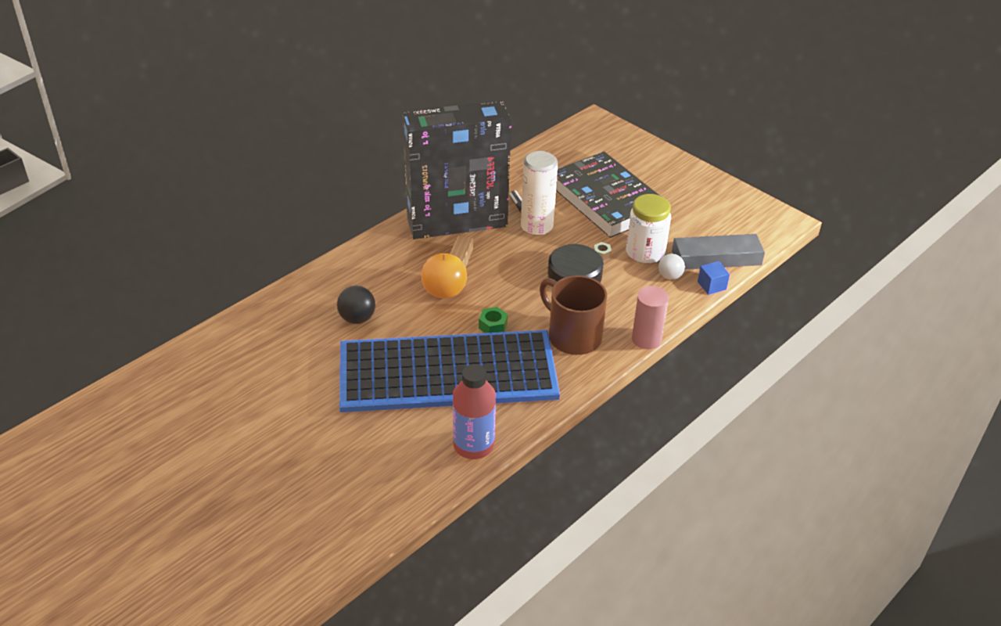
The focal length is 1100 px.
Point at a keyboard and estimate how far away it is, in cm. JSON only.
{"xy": [441, 367], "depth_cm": 153.9}
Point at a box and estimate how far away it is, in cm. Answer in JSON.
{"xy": [457, 168], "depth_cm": 169.6}
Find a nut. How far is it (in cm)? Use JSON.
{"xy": [493, 316], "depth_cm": 162.7}
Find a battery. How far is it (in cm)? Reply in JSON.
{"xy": [516, 199], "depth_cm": 183.3}
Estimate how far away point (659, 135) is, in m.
3.124
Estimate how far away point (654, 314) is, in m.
1.549
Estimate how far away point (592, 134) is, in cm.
200.6
